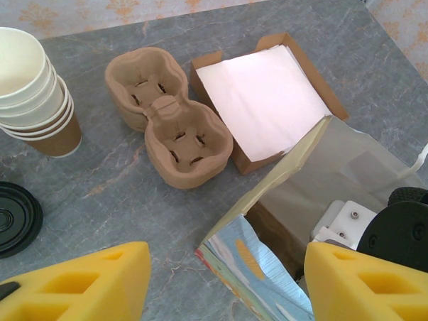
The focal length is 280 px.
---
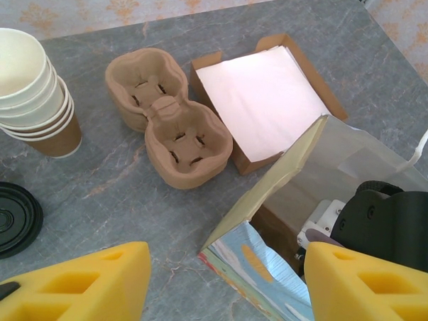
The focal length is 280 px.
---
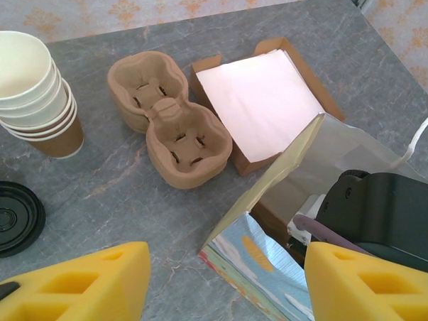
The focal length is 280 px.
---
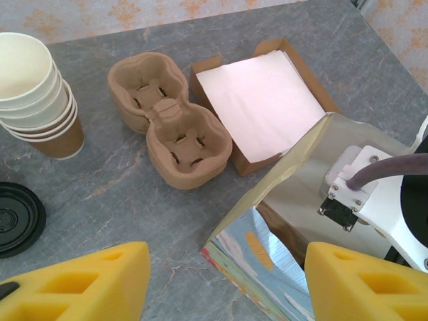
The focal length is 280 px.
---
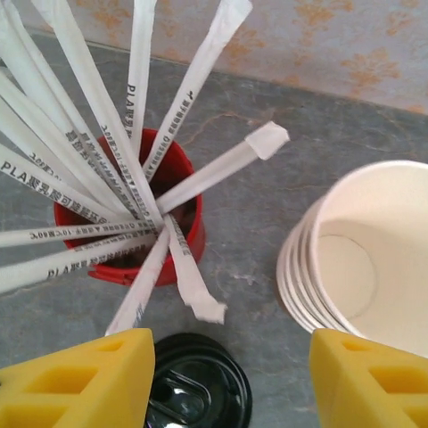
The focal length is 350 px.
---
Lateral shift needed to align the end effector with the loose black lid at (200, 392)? Left 2.2 centimeters.
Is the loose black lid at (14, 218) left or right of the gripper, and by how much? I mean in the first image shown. Left 26.7 centimeters.
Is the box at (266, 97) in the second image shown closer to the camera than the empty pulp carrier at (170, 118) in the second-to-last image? Nope.
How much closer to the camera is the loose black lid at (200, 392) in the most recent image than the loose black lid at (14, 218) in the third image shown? 9.6 centimeters.
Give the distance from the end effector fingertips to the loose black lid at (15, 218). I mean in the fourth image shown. 37.8 centimeters.
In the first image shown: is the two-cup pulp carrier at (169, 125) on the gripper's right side Nope.
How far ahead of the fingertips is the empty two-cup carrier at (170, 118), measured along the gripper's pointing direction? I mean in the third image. 30.3 centimeters.
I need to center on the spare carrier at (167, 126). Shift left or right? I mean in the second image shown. Left.
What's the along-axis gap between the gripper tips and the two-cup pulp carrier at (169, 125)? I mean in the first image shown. 29.7 centimeters.
